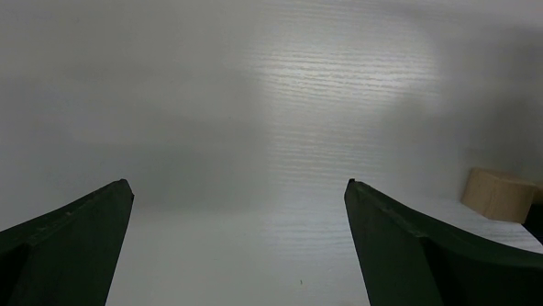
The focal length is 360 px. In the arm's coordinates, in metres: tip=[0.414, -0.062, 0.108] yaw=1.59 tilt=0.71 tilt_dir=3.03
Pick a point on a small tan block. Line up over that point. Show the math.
Small tan block: at (499, 196)
Where the gripper would land: (226, 147)
Offset right in the picture ~ 0.184 m
Offset up in the picture ~ -0.034 m
Picture right, in the arm's axes = (cos(yaw), sin(yaw)) = (cos(1.59), sin(1.59)) = (-0.019, 1.000)
Picture up, in the arm's axes = (-sin(yaw), cos(yaw)) = (-1.000, -0.019)
Move = offset right * picture right + offset up * picture up = 0.184 * (-0.019, 1.000) + (-0.034) * (-1.000, -0.019) = (0.031, 0.185) m
Target = tip + move = (0.414, -0.062) + (0.031, 0.185) = (0.445, 0.123) m
Distance to move = sqrt(0.031**2 + 0.185**2) = 0.188 m
Lined up already (within 0.02 m)? 0.188 >= 0.02, so no
